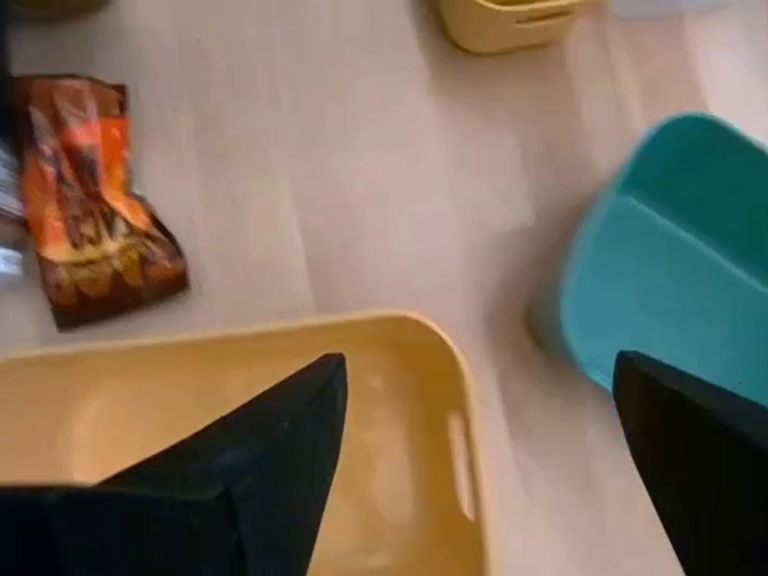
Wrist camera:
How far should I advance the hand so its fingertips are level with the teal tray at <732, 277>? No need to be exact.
approx. 22 cm
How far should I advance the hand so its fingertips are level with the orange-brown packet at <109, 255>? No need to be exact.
approx. 16 cm
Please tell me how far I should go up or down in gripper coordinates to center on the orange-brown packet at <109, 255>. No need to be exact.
down 2 cm
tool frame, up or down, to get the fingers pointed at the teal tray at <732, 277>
down
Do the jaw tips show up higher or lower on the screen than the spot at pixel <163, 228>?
lower
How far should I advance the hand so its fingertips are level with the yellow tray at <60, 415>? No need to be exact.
approx. 12 cm
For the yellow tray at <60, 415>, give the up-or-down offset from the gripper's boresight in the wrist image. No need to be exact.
down 9 cm
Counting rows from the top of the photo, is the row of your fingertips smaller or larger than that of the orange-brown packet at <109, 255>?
larger
